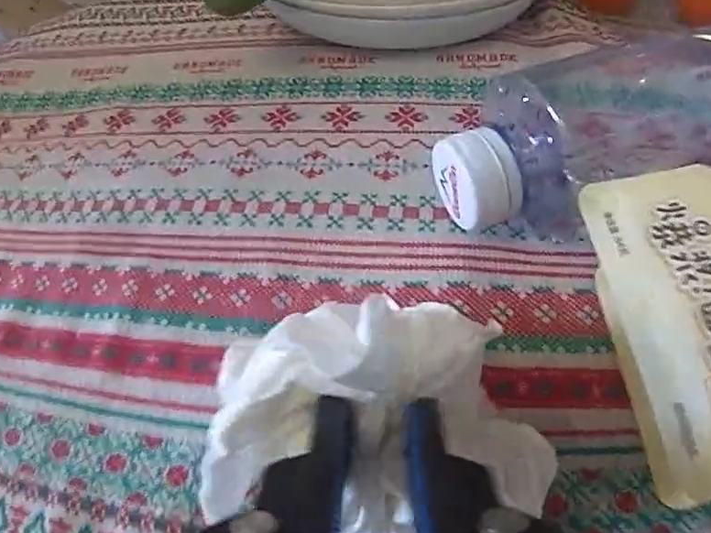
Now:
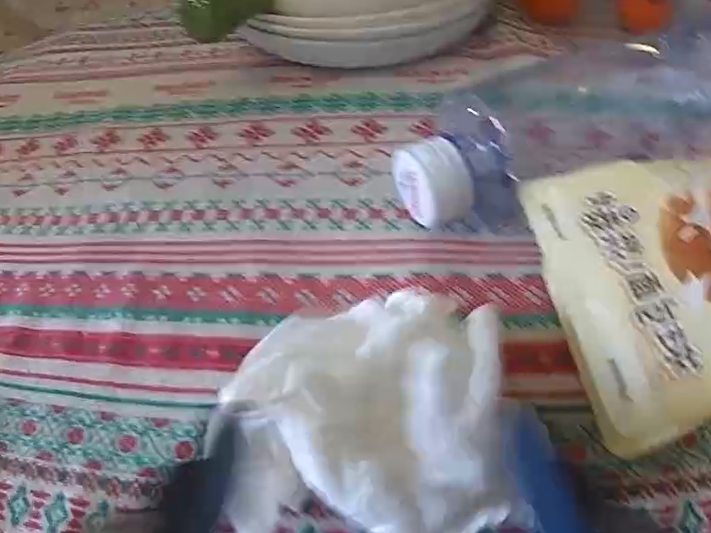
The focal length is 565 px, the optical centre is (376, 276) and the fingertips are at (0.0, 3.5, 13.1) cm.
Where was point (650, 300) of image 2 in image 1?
out of view
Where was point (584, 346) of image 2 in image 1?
[646, 383]
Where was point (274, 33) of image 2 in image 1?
[304, 8]
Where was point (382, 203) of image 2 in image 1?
[418, 201]
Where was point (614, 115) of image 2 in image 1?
[676, 115]
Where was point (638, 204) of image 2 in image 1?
out of view
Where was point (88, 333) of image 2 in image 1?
[81, 334]
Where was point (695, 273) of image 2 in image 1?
out of view
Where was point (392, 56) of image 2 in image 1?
[434, 37]
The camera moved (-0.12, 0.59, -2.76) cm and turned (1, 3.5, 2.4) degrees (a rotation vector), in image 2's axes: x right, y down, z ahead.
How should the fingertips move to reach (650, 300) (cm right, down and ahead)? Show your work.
In image 1: out of view, so can't triangulate
Depth ≈ 15.4 cm
Right of the camera ≈ 8.1 cm
Down from the camera ≈ 0.7 cm
Offset = (right, down, depth) − fingertips = (8.1, 0.7, 15.4) − (0.0, 3.5, 13.1) = (8.1, -2.8, 2.3) cm
Between the fingers? no
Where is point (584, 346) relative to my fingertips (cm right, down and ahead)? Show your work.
In image 1: (646, 383)
Lens distortion: too large to triangulate
Depth ≈ 15.1 cm
Right of the camera ≈ 5.9 cm
Down from the camera ≈ 2.0 cm
Offset = (right, down, depth) − fingertips = (5.9, 2.0, 15.1) − (0.0, 3.5, 13.1) = (5.9, -1.5, 2.0) cm
Between the fingers? no
